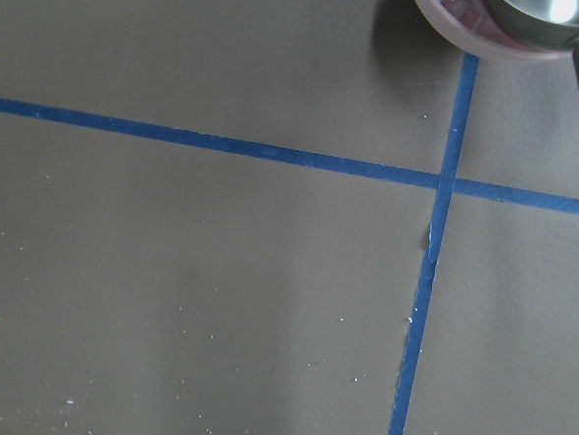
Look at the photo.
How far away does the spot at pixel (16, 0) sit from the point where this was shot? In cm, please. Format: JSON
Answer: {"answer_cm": 32.1}
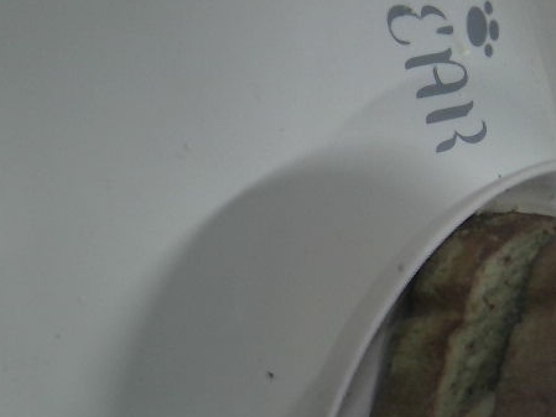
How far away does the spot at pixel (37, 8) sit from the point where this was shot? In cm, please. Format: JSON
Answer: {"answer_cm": 14.0}
